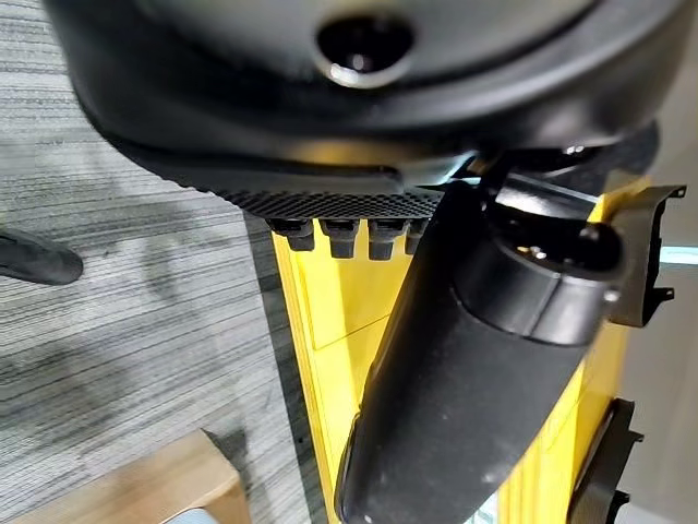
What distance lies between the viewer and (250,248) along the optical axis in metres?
0.69

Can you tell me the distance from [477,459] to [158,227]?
0.64m

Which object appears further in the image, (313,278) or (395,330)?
(313,278)

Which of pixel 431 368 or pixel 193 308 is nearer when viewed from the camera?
pixel 431 368

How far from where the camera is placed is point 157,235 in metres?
0.57

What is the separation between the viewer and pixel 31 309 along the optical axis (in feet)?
1.55

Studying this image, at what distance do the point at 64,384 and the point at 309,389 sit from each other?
1.244 feet

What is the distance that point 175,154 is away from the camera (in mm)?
57

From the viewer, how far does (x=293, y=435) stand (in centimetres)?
80.5

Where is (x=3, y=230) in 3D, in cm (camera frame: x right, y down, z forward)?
(-49.3, -6.1, 44.4)

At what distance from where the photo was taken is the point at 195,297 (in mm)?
624

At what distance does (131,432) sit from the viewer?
0.57 meters

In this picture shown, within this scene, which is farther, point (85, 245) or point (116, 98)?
point (85, 245)

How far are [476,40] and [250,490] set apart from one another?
2.958 feet

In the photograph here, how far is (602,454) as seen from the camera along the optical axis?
48.0cm

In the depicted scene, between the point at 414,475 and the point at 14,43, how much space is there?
70.6 cm

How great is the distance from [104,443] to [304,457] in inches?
17.40

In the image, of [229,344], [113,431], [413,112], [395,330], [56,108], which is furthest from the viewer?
[229,344]

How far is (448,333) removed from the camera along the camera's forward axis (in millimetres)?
60

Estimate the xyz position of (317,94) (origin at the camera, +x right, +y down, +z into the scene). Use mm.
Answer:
(-7, -25, 46)

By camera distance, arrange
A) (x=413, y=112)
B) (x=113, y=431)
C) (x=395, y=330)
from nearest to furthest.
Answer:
(x=413, y=112)
(x=395, y=330)
(x=113, y=431)

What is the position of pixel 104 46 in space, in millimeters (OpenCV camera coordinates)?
(-34, -30, 42)

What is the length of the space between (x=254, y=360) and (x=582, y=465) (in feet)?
2.00
